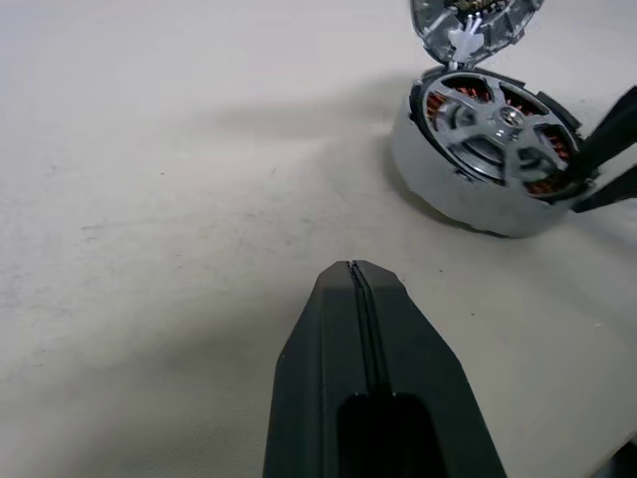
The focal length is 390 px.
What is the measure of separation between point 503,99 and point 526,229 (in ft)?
0.233

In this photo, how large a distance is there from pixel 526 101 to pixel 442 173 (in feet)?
0.256

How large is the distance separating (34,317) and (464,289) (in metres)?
0.167

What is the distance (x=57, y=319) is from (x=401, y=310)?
13.2 centimetres

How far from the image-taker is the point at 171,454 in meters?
0.112

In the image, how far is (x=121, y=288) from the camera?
15.4 cm

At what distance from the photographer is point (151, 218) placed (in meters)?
0.178

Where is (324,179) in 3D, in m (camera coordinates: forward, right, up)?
(0.198, 0.004, 0.031)

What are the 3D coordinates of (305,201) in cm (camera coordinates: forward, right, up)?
(18.6, -0.6, 1.8)

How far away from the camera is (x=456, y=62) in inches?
7.79

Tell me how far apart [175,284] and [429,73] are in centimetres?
16.2

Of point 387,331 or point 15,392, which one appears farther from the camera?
point 15,392

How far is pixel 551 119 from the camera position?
0.200 meters

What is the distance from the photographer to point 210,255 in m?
0.165

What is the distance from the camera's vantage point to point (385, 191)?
20.0 cm

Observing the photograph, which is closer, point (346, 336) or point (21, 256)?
point (346, 336)

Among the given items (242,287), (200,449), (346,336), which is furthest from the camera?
(242,287)

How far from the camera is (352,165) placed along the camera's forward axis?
0.209m

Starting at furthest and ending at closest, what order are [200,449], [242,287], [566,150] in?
[566,150], [242,287], [200,449]

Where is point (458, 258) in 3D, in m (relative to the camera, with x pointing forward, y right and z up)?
(0.177, 0.064, -0.008)

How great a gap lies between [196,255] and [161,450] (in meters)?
0.076

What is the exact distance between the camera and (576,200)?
6.95 inches

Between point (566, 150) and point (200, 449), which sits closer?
point (200, 449)
